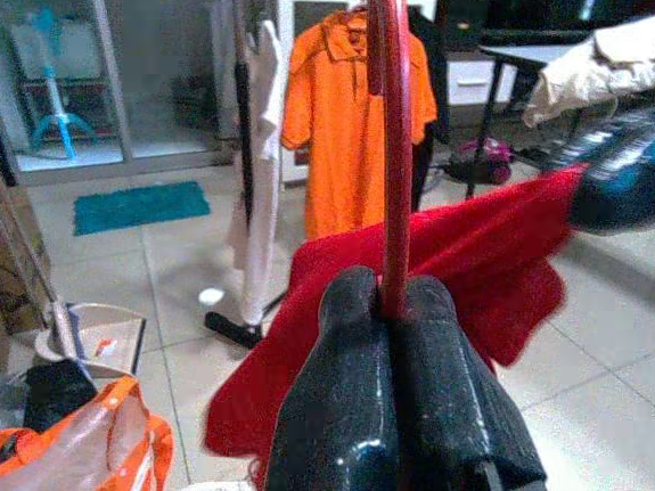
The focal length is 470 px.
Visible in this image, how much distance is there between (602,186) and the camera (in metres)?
0.121

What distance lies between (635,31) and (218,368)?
54.56 inches

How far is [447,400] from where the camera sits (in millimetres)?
60

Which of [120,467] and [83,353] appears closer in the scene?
[120,467]

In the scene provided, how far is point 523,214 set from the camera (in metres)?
0.120

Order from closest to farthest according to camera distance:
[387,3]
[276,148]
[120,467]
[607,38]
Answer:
1. [387,3]
2. [120,467]
3. [276,148]
4. [607,38]

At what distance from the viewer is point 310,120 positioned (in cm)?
131.0

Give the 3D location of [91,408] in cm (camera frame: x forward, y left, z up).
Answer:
(74.4, 37.7, -26.1)

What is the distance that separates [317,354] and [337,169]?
1327 mm

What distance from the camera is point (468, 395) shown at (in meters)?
0.060

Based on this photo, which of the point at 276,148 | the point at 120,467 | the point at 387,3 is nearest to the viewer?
the point at 387,3

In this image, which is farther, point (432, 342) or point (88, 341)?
point (88, 341)

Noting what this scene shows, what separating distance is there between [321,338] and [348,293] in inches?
0.46

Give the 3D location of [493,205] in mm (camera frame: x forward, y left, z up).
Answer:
(126, -46, 11)

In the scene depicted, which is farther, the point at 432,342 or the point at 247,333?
the point at 247,333

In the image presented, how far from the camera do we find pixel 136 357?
1168mm

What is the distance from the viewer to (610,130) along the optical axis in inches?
5.86

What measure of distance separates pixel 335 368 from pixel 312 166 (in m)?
1.303

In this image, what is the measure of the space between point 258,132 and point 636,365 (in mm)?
1172

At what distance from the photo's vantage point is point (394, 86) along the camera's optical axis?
0.218 ft

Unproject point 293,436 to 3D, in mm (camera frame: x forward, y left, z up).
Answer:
(60, 4, -25)

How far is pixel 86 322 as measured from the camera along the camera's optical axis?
1.227 m

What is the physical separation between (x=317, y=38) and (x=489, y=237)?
122.6 cm
